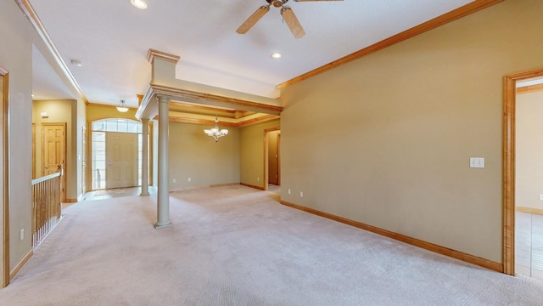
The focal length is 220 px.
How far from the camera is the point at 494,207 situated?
2.40 metres

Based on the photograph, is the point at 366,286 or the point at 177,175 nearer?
the point at 366,286

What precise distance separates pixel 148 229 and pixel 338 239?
309 cm

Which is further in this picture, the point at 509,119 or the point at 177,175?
the point at 177,175

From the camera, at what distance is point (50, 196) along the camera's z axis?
3.77 metres

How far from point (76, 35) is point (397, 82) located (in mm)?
4650

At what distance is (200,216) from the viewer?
4.34m

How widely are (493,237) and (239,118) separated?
7391mm

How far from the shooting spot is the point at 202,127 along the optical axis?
309 inches

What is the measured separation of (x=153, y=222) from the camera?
3.95 meters

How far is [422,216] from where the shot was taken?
294cm

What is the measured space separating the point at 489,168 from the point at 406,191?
3.01ft

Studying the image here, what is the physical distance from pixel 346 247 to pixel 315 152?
2014mm

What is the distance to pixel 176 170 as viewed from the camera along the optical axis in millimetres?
7297

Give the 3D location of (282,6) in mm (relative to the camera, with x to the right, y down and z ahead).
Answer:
(109, -1505, 2215)

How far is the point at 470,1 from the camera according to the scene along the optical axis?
7.85ft

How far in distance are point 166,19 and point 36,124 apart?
222 inches

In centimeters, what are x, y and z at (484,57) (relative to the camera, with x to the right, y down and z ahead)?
(241, -108, 244)

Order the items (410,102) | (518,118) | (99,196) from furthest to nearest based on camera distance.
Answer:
(99,196)
(518,118)
(410,102)

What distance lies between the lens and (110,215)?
4.40 m

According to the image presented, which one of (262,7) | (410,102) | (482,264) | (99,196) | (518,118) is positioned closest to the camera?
(262,7)

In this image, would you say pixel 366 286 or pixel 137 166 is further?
pixel 137 166

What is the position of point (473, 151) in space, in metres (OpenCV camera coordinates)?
(2.36, -0.01, 2.52)
